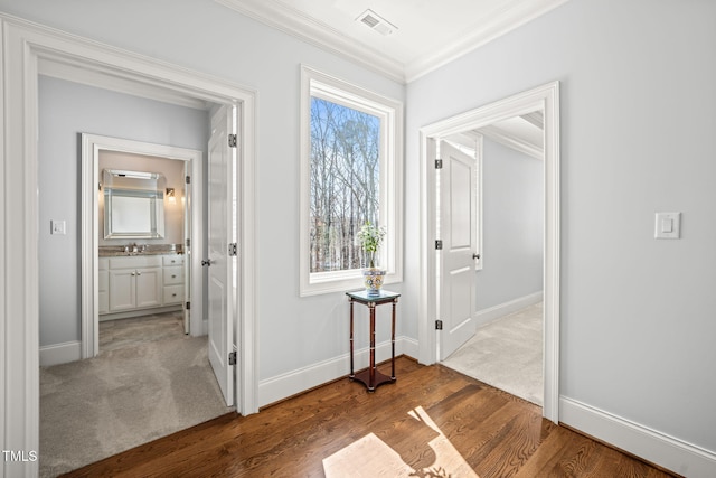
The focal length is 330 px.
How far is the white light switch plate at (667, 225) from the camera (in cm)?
164.3
